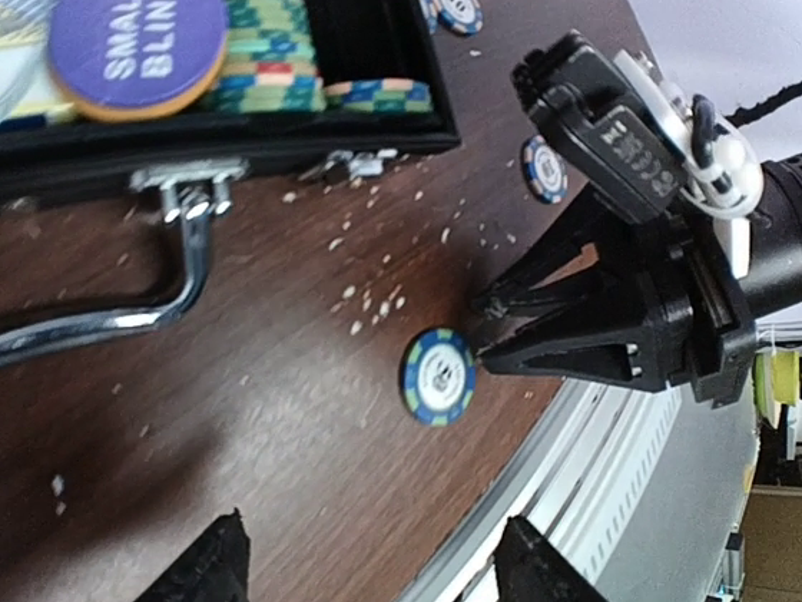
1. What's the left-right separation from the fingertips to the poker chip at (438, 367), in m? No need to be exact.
0.03 metres to the right.
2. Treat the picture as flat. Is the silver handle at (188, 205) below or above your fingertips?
The silver handle at (188, 205) appears above the fingertips in the picture.
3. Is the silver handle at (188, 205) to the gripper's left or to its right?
Left.
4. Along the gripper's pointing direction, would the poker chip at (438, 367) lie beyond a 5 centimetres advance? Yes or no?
Yes.
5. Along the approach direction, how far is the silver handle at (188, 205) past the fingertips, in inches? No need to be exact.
About 2 inches along the axis.
